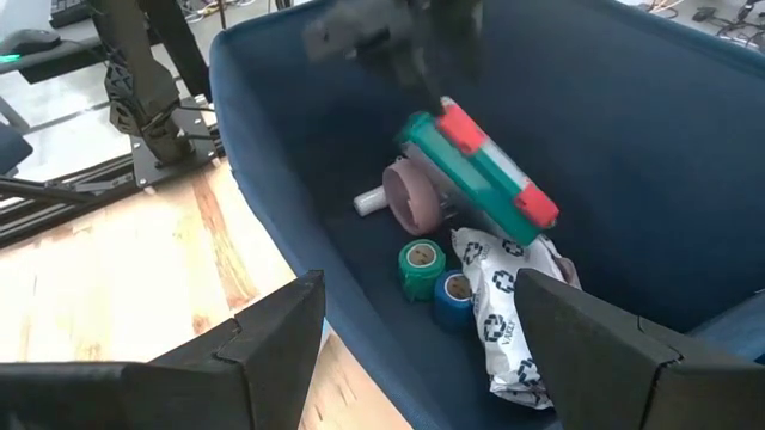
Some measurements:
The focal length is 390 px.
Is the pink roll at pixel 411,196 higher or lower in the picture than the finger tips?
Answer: The pink roll at pixel 411,196 is higher in the picture.
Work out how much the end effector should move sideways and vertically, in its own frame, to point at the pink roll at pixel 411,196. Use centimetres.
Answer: Move 1.9cm right and 6.7cm down.
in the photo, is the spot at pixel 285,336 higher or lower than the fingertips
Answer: In the photo, the spot at pixel 285,336 appears lower than the fingertips.
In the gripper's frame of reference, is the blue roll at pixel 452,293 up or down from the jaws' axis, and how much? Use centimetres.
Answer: It's 14.4cm down.
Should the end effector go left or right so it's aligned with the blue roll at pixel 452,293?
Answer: For the blue roll at pixel 452,293, it's right.
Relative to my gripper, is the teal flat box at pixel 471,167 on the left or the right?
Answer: Pretty sure it's right.
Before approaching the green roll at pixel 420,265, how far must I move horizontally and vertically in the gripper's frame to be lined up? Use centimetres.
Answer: The gripper should go 2.7cm right and 13.0cm down.
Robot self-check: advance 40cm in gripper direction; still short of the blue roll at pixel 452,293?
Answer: no
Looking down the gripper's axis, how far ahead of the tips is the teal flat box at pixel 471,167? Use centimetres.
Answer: Around 21.0cm forward.
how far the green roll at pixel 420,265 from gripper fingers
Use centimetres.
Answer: Approximately 29.3cm.
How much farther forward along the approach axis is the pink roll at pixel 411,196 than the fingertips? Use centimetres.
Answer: 29.5cm along the approach axis.
